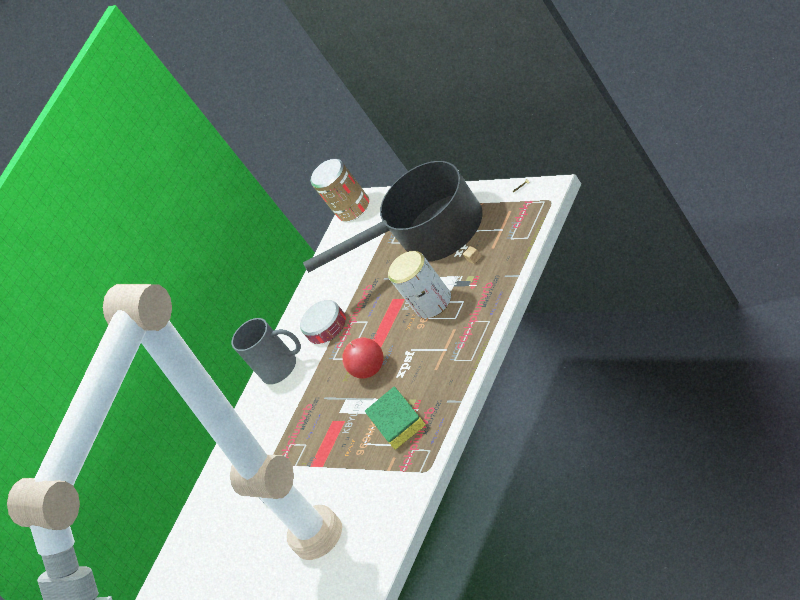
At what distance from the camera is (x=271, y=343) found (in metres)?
3.727

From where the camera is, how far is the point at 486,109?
395.8 centimetres

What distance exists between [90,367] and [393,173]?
2.141 metres

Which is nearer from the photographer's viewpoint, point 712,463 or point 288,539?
point 288,539

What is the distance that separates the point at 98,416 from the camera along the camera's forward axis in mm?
3016

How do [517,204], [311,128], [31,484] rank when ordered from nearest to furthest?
[31,484]
[517,204]
[311,128]

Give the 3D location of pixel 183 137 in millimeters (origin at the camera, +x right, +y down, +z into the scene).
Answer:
(-430, -322, 4021)

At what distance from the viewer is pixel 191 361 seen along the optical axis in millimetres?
3163

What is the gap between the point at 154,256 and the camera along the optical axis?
3.952 metres

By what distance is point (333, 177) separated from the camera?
154.07 inches

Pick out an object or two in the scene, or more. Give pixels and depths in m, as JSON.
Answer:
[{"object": "mug", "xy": [265, 350], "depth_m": 3.721}]

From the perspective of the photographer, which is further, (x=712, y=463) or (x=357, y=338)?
(x=712, y=463)

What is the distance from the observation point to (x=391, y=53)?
3.932m

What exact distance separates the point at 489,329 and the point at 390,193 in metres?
0.401

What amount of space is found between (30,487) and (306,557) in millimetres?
613

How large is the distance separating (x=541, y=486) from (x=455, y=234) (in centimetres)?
66.6

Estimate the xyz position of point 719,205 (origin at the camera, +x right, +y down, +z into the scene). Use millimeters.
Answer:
(695, -205, 4407)

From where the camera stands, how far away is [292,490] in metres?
3.348
